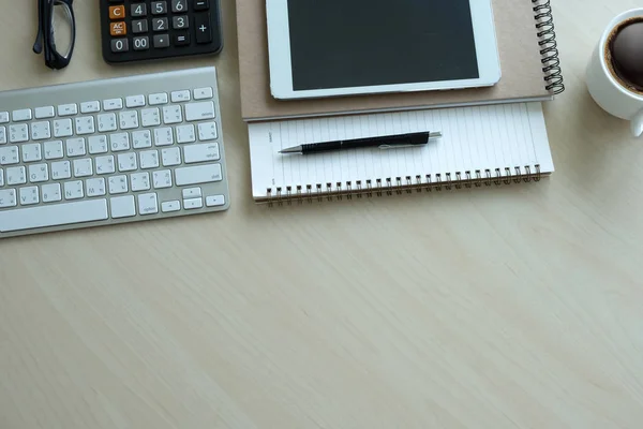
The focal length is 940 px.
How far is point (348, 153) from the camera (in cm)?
79.8
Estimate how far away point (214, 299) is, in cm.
78.2
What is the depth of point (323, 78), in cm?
79.5
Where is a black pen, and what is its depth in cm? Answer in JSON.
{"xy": [365, 143], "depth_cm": 79.3}
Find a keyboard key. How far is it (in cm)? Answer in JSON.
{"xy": [197, 175], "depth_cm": 80.0}
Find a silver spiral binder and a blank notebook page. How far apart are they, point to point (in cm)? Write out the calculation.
Silver spiral binder: pixel (403, 186), depth ≈ 79.1 cm
Blank notebook page: pixel (433, 159), depth ≈ 79.6 cm
Difference across the image ≈ 3.5 cm
Depth difference = 79.6 − 79.1 = 0.5 cm
Total distance = √(difference across the image² + depth difference²) = √(3.5² + 0.5²) = 3.5 cm
